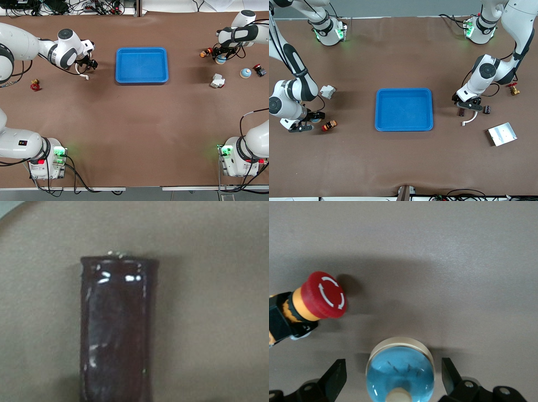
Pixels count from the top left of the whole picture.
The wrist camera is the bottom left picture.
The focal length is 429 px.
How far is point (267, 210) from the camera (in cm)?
17.6
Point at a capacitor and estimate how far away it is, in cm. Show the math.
Position in the image: (118, 339)
Edge pixels: (81, 341), (150, 341)
Size in the image = 150 - 81 = 69 px
Physical size ~ 2.6 cm
Depth = focal length * physical size / size in the image = 429 * 2.6 / 69 = 16.2 cm
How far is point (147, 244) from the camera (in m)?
0.18
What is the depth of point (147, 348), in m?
0.16
